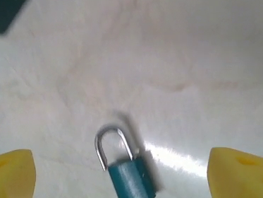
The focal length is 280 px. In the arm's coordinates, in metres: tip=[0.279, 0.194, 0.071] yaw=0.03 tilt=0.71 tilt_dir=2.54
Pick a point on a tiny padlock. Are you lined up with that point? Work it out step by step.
Tiny padlock: pixel (131, 181)
Where the gripper would land, going straight down: (192, 116)
Error right in the picture ~ -0.033 m
Error up in the picture ~ -0.042 m
Picture right, in the arm's axes = (cos(yaw), sin(yaw)) = (cos(0.03), sin(0.03)) = (1.000, 0.030)
Picture up, in the arm's axes = (-sin(yaw), cos(yaw)) = (-0.030, 1.000)
Move = error right * picture right + error up * picture up = -0.033 * (1.000, 0.030) + (-0.042) * (-0.030, 1.000) = (-0.032, -0.043) m
Goal = tip + move = (0.279, 0.194) + (-0.032, -0.043) = (0.247, 0.151) m
Distance to move = sqrt((-0.032)**2 + (-0.043)**2) = 0.054 m
Lined up (within 0.02 m)? 0.054 >= 0.02, so no
